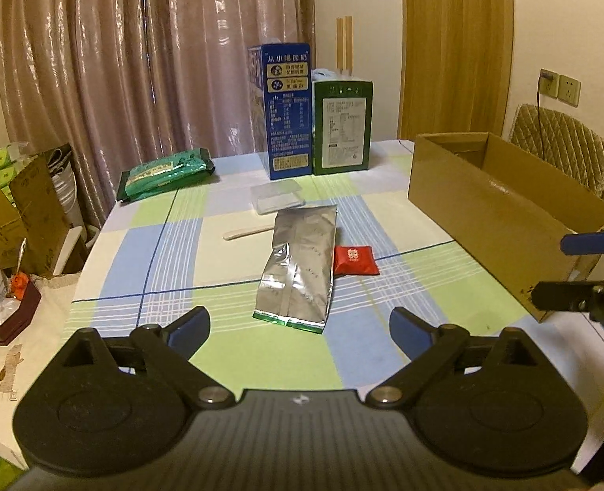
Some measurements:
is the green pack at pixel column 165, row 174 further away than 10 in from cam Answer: Yes
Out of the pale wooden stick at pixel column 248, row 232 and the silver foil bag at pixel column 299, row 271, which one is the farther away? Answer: The pale wooden stick
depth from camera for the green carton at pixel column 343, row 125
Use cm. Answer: Roughly 55.4 cm
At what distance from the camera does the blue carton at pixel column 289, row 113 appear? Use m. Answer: Roughly 0.523 m
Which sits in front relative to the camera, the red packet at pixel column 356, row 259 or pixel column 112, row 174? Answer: The red packet at pixel column 356, row 259
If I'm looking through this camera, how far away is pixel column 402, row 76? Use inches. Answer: Roughly 27.4 in
